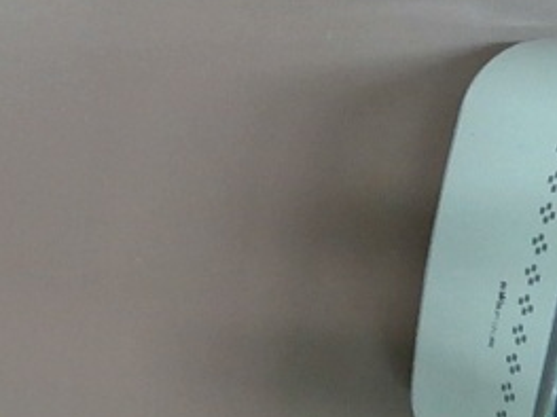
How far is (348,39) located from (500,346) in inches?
7.42

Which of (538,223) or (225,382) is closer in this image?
(538,223)

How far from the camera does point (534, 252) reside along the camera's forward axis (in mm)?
365

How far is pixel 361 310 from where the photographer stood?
511 millimetres

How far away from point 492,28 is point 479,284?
155mm

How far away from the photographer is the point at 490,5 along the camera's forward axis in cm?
48.2

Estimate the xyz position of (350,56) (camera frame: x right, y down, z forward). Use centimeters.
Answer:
(3.8, -8.6, 47.8)

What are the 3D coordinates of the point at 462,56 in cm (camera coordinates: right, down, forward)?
(10.0, -8.6, 48.6)

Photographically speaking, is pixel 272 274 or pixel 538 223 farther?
pixel 272 274

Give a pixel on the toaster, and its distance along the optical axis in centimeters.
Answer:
(500, 316), 39.1 centimeters

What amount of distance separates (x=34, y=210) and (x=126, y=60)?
0.104 metres

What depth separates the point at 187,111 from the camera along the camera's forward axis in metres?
0.471

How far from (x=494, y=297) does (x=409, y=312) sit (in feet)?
0.399

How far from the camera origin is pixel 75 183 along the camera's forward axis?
47.1 cm

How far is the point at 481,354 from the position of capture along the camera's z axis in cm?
40.7

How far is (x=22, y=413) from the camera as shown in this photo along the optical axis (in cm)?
49.8

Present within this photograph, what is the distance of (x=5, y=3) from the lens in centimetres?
44.4
